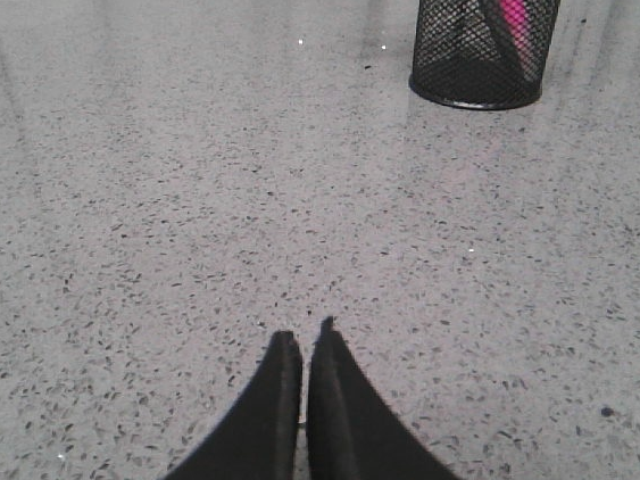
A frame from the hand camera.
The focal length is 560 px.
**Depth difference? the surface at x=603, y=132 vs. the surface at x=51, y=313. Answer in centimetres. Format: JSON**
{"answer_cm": 11.6}

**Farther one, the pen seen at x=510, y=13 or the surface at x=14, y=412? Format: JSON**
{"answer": "pen seen at x=510, y=13"}

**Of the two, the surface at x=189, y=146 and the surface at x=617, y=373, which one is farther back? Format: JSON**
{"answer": "surface at x=189, y=146"}

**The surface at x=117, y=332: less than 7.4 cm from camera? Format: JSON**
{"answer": false}

